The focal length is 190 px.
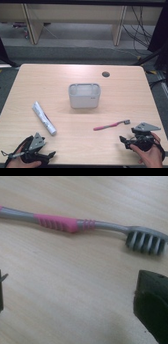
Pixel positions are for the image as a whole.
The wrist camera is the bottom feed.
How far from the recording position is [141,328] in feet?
0.43

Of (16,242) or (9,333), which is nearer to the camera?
(9,333)

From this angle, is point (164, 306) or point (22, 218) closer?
point (164, 306)

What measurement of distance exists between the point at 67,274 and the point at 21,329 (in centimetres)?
5.3

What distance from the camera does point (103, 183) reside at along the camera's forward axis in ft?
0.66

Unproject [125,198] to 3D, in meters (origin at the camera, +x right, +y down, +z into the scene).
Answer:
(0.038, -0.058, 0.192)

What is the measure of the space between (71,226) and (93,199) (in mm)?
45

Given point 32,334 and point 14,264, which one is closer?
point 32,334

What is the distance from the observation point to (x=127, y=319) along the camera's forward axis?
0.13m

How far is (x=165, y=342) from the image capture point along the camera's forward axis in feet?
0.26

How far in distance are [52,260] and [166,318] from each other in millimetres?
95

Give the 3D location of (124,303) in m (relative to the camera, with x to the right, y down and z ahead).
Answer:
(0.028, 0.031, 0.139)

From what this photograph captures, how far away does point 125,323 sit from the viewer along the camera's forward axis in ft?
0.43

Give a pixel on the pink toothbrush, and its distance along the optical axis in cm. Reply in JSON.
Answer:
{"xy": [58, 221], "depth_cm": 16.2}

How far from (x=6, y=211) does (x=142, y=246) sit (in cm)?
11.9

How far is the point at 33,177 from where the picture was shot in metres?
0.20

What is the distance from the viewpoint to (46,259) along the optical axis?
0.15 meters

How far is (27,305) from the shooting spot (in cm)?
13.2
